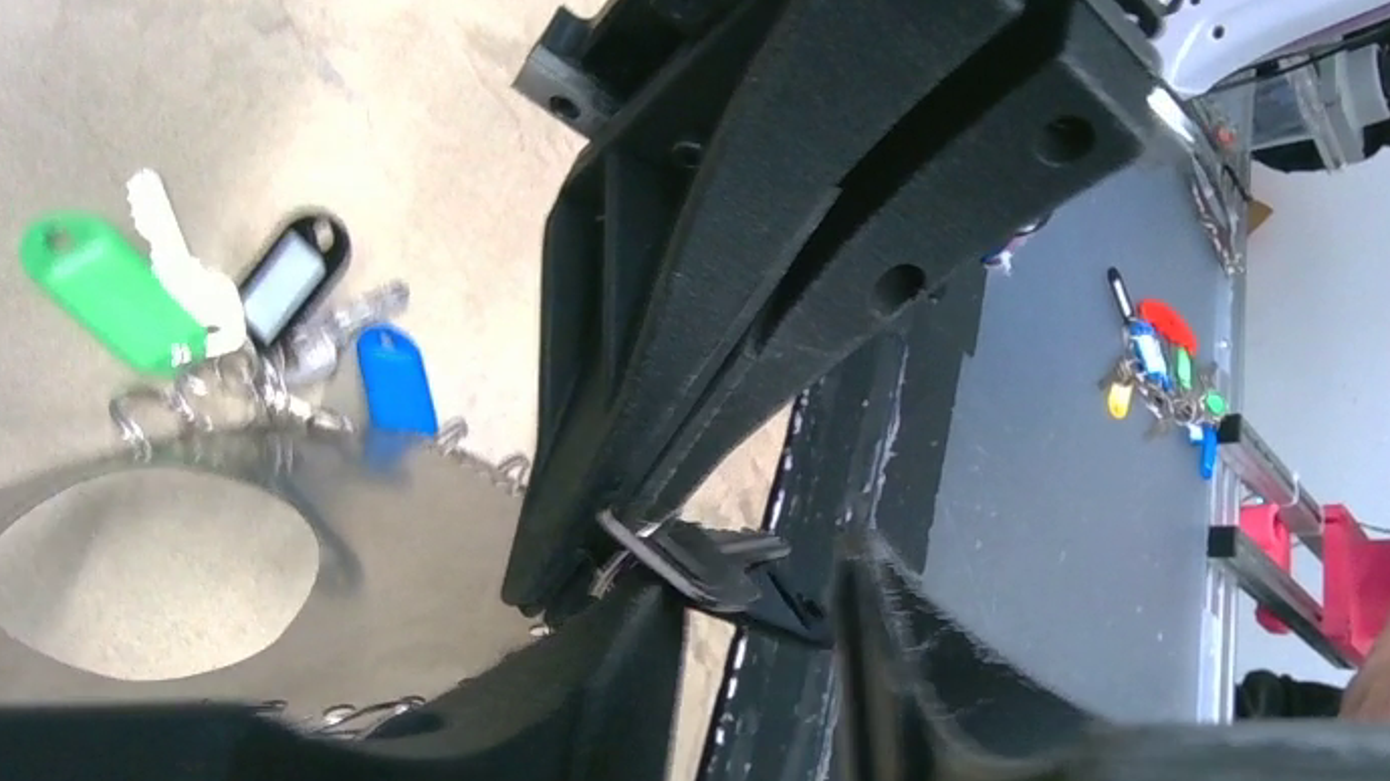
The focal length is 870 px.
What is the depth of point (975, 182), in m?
0.12
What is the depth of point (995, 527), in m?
0.53
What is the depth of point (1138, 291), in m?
0.74
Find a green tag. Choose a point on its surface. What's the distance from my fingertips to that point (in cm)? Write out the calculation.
Where the fingertips would meet: pixel (771, 542), depth ~ 14.8 cm
Green tag: pixel (83, 261), depth ~ 23.2 cm
Forward = object depth - fingertip depth = 23.2 - 14.8 = 8.4 cm
Right of the fingertips ~ -19.1 cm
Down from the fingertips ~ -6.2 cm
Straight-line distance = sqrt(forward**2 + right**2 + down**2) = sqrt(8.4**2 + (-19.1)**2 + (-6.2)**2) = 21.8 cm
